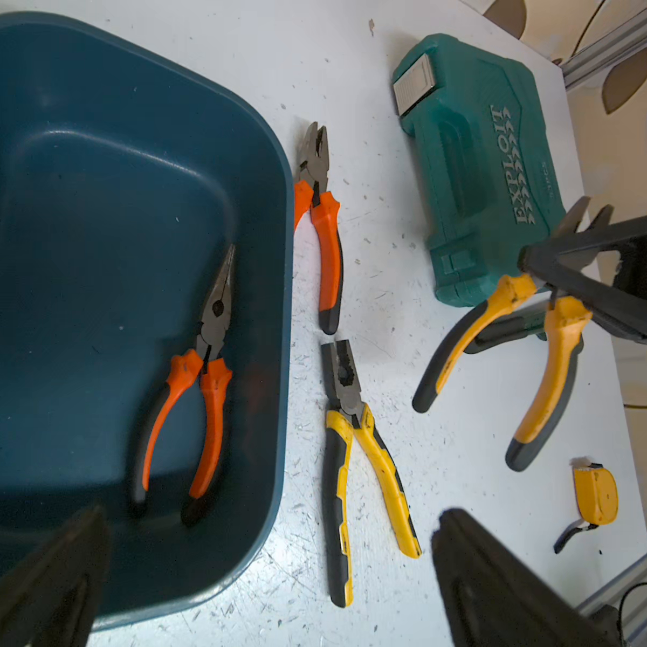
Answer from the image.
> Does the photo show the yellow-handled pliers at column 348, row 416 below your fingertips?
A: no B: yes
A
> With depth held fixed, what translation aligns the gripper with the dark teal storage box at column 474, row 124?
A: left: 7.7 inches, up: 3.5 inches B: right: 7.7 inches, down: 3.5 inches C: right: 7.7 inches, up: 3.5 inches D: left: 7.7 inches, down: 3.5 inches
C
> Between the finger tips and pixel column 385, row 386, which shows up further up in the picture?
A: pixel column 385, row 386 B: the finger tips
A
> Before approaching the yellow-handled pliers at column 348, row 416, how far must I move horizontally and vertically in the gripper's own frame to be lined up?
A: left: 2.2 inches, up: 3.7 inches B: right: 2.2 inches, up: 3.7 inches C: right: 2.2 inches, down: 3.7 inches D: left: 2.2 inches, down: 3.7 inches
C
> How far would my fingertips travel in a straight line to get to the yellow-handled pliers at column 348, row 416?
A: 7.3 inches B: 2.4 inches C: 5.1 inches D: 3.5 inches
A
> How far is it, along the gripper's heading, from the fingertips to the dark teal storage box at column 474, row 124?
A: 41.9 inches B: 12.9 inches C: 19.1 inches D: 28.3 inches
B
